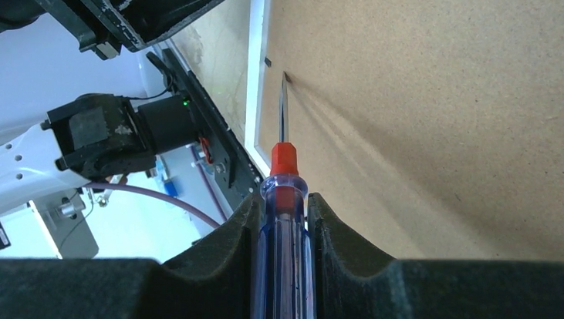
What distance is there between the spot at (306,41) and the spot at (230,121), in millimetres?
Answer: approx. 192 millimetres
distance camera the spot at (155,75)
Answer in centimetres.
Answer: approx. 57.6 centimetres
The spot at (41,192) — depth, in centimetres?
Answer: approx. 34.8 centimetres
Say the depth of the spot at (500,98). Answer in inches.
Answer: approx. 4.0 inches
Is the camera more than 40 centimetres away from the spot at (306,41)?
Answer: no
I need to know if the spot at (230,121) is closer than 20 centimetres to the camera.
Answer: no
